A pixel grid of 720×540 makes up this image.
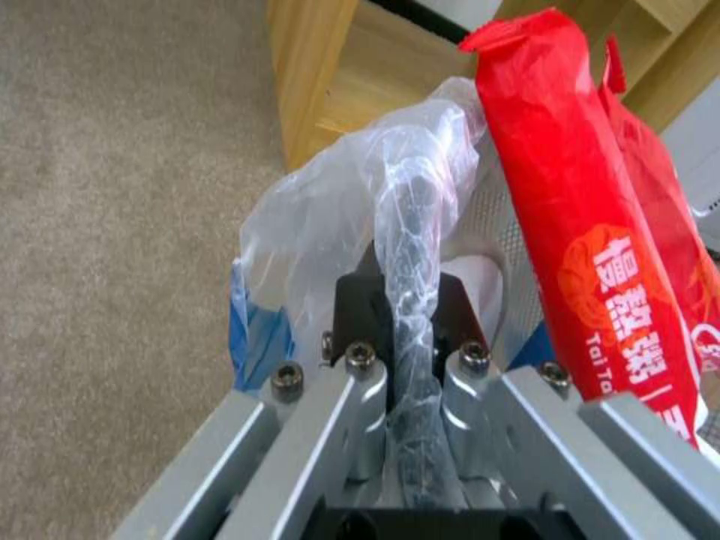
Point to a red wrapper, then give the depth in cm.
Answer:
(601, 248), 14.4 cm

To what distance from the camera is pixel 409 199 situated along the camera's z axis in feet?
0.383

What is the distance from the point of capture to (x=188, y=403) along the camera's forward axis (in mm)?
413

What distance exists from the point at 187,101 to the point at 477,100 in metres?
0.592

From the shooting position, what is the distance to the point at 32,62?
0.510 metres

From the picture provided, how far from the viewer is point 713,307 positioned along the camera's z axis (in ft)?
0.500

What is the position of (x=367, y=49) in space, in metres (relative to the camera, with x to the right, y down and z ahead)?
(0.019, -0.366, 0.794)

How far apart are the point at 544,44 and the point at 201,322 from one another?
0.436 metres

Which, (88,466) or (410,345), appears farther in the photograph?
(88,466)

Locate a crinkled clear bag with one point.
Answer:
[360,194]

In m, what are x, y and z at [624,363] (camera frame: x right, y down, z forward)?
(0.111, 0.028, 0.151)

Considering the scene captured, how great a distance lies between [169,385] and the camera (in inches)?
16.22

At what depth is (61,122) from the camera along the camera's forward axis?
19.27 inches

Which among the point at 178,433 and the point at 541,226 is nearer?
the point at 541,226

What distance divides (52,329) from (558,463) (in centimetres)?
47.9

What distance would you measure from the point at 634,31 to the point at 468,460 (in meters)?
0.873

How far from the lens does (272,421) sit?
0.281 ft

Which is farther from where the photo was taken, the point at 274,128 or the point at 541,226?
the point at 274,128

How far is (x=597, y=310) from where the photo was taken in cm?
15.1
